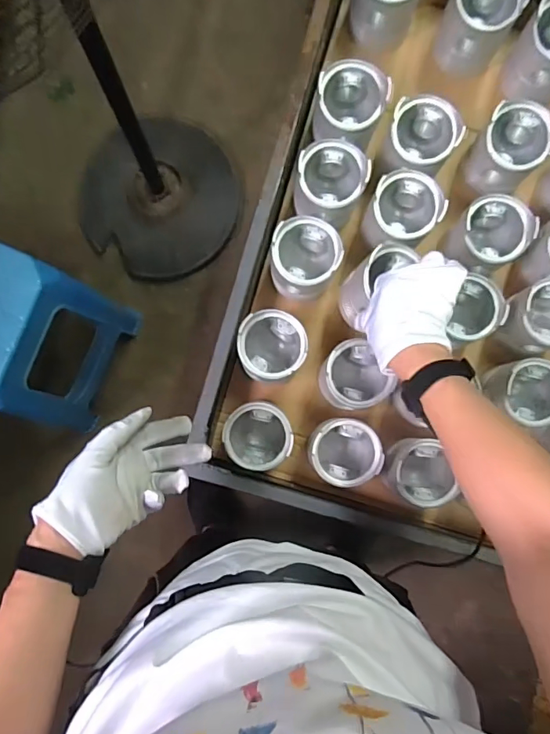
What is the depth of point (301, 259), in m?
0.598
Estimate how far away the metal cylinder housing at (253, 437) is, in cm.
63.6
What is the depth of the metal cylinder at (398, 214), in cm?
63.5
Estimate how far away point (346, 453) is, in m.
0.596
